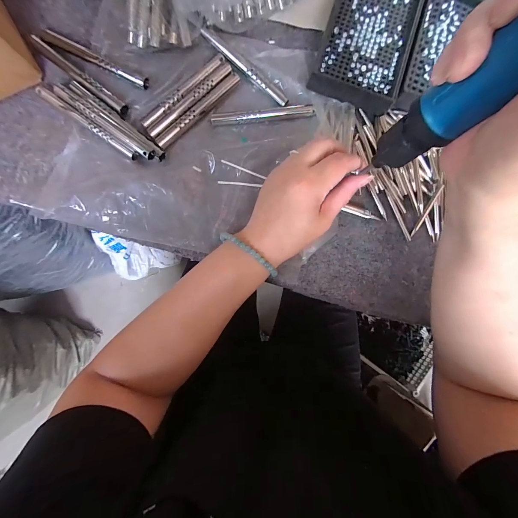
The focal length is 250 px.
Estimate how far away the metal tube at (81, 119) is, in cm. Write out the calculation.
Edge pixels: (38, 86), (138, 155)
Actual span ≈ 11.8 cm
Span in pixels = √((138 − 38)² + (155 − 86)²) = 121 px
Distance from the camera = focal length × actual span ÷ span in pixels = 250 × 11.8 ÷ 121 = 24.4 cm
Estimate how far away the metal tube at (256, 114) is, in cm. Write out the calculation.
Edge pixels: (210, 120), (315, 109)
Actual span ≈ 11.0 cm
Span in pixels = √((315 − 210)² + (120 − 109)²) = 106 px
Distance from the camera = focal length × actual span ÷ span in pixels = 250 × 11.0 ÷ 106 = 25.9 cm
